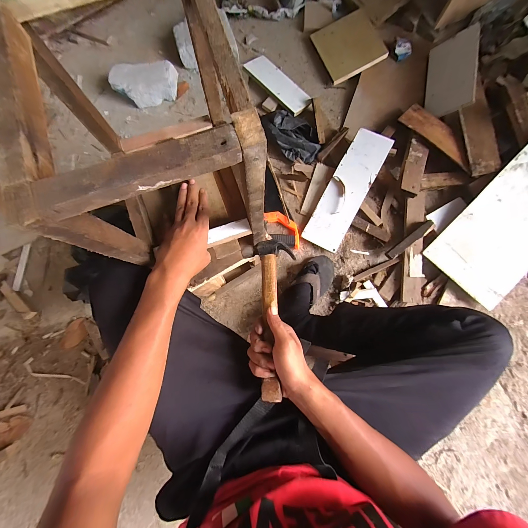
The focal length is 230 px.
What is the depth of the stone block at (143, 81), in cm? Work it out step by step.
Edge pixels: (108, 81), (178, 81)
True size across the view ≈ 24.0 cm
Size in pixels = 178 − 108 = 70 px
Distance from the camera = focal length × true size ÷ size in pixels = 230 × 24.0 ÷ 70 = 78.9 cm
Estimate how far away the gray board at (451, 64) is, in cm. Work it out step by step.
Edge pixels: (478, 23), (435, 116)
True size across the view ≈ 34.6 cm
Size in pixels = √((478 − 435)² + (116 − 23)²) = 102 px
Distance from the camera = focal length × true size ÷ size in pixels = 230 × 34.6 ÷ 102 = 78.0 cm
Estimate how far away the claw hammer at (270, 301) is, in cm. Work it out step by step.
Edge pixels: (260, 241), (280, 401)
True size across the view ≈ 25.9 cm
Size in pixels = √((280 − 260)² + (401 − 241)²) = 161 px
Distance from the camera = focal length × true size ÷ size in pixels = 230 × 25.9 ÷ 161 = 37.0 cm
